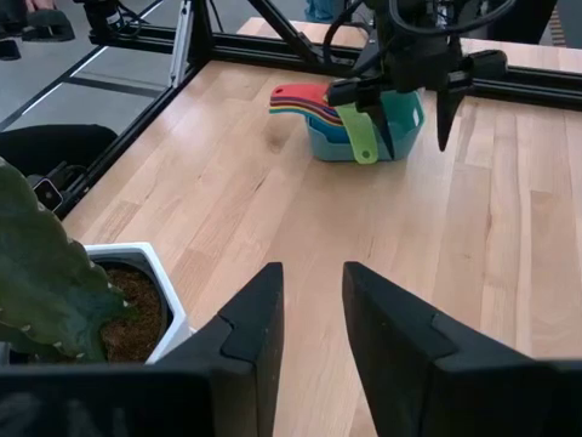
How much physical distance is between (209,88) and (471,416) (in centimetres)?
71.5

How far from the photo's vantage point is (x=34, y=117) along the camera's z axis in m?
2.09

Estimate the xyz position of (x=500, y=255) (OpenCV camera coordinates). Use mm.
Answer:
(233, 41, 438)

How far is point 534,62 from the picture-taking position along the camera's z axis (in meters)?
0.68

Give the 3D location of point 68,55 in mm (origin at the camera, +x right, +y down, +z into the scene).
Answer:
(-1487, -1090, 2516)

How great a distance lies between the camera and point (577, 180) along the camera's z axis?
505mm

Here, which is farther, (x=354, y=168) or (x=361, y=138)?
(x=354, y=168)

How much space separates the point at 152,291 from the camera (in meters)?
0.29

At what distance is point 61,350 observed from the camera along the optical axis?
210 millimetres

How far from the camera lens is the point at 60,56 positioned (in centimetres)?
250.9

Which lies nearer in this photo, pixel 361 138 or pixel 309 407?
pixel 309 407

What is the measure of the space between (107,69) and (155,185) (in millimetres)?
2262

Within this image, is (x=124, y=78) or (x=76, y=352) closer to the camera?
(x=76, y=352)

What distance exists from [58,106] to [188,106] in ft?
6.32

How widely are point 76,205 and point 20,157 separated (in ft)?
1.25

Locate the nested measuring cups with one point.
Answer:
(319,108)

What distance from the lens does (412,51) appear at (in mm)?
363

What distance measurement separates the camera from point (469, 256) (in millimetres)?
440
